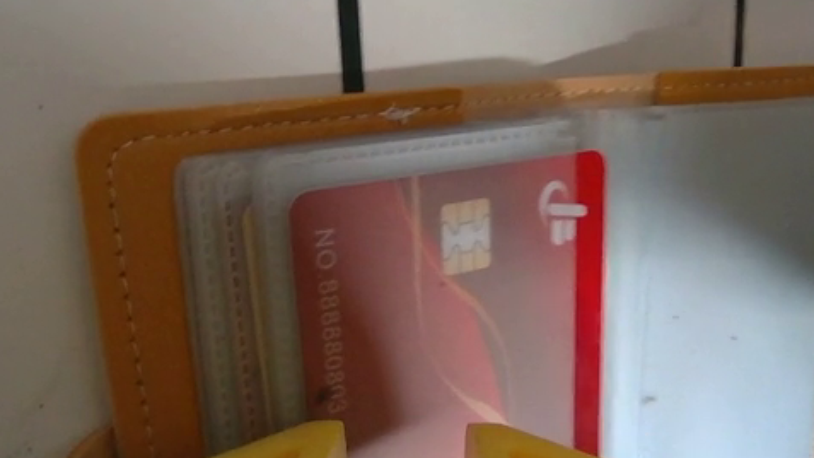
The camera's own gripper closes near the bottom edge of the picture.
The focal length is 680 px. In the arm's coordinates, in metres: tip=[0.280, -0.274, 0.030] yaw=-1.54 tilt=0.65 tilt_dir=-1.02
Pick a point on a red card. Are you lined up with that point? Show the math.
Red card: pixel (434, 289)
Spot straight below the gripper: (380, 433)
Gap right in the image ≈ 0.009 m
Gap up in the image ≈ 0.021 m
Image right, in the arm's axes = (cos(yaw), sin(yaw)) = (cos(-1.54), sin(-1.54)) = (0.031, -1.000)
Image up, in the arm's axes = (-sin(yaw), cos(yaw)) = (1.000, 0.031)
Move = gap right * image right + gap up * image up = 0.009 * (0.031, -1.000) + 0.021 * (1.000, 0.031) = (0.021, -0.008) m
Target = tip + move = (0.280, -0.274) + (0.021, -0.008) = (0.301, -0.282) m
Distance to move = sqrt(0.021^2 + (-0.008)^2) = 0.022 m
Lined up (within 0.02 m)? 0.022 >= 0.02, so no
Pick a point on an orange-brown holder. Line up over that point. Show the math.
Orange-brown holder: pixel (135, 289)
Spot straight below the gripper: (380, 433)
Gap right in the image ≈ -0.031 m
Gap up in the image ≈ 0.024 m
Image right, in the arm's axes = (cos(yaw), sin(yaw)) = (cos(-1.54), sin(-1.54)) = (0.031, -1.000)
Image up, in the arm's axes = (-sin(yaw), cos(yaw)) = (1.000, 0.031)
Move = gap right * image right + gap up * image up = -0.031 * (0.031, -1.000) + 0.024 * (1.000, 0.031) = (0.023, 0.032) m
Target = tip + move = (0.280, -0.274) + (0.023, 0.032) = (0.303, -0.242) m
Distance to move = sqrt(0.023^2 + 0.032^2) = 0.039 m
Lined up before moving (within 0.02 m)? 0.039 >= 0.02, so no
